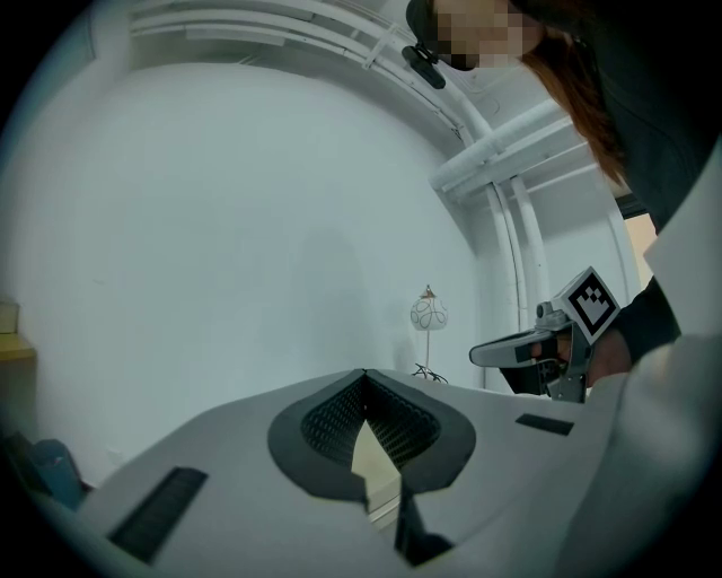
By my estimate, the spot at (343,182) is 0.713 meters from the camera.
By my estimate, the spot at (334,365) is 0.591 meters from the camera.
By my estimate, the spot at (430,309) is 0.531 meters from the camera.
By my estimate, the spot at (456,166) is 0.907 meters from the camera.
By my estimate, the spot at (355,334) is 0.649 meters from the camera.
By my estimate, the spot at (280,145) is 0.580 meters from the camera.
